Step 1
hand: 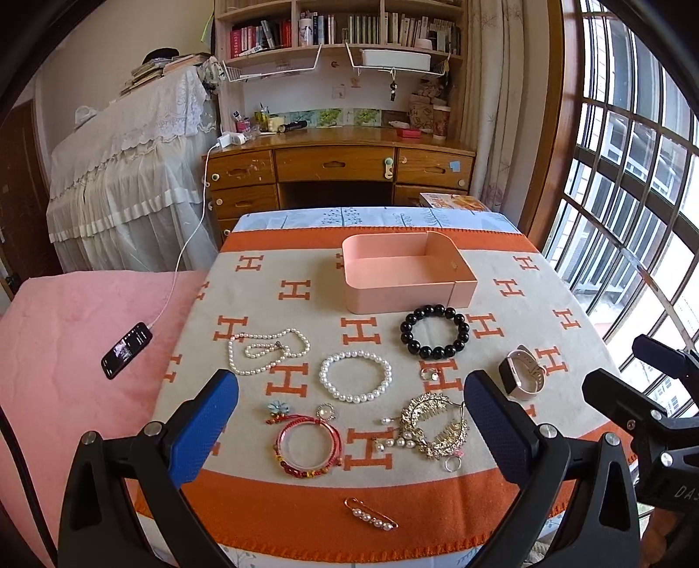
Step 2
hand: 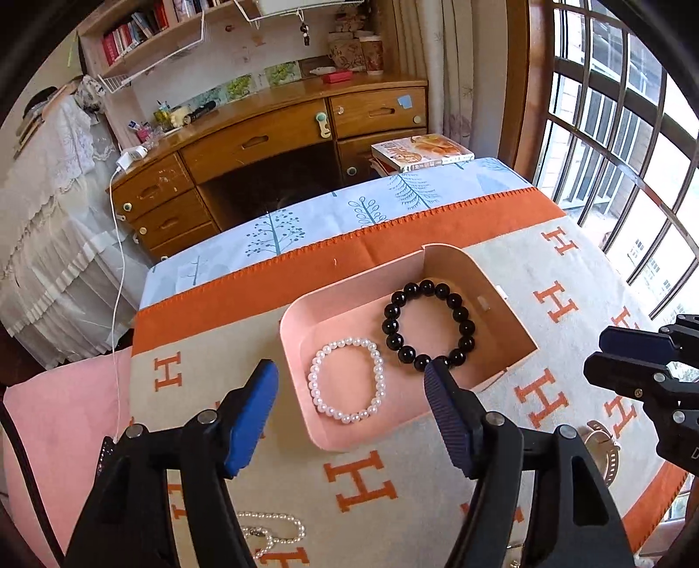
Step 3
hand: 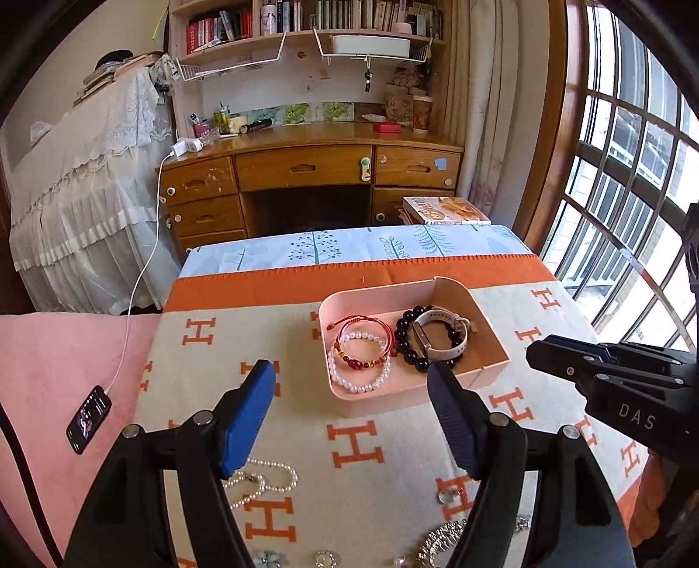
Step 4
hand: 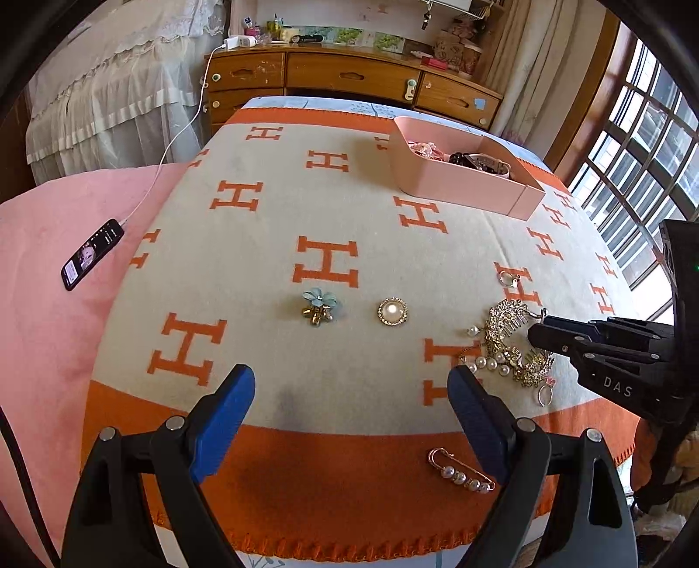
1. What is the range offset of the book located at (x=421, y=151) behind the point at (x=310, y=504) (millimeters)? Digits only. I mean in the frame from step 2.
464
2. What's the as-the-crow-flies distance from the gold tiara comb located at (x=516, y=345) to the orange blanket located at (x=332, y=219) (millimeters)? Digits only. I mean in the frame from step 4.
181
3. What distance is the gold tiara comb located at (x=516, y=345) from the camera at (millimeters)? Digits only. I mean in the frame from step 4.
176
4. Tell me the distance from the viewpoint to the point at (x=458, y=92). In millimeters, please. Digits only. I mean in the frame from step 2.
646
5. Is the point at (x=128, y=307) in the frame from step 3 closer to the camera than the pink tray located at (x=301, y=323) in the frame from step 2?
No
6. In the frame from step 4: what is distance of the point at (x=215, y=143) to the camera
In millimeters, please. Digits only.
280
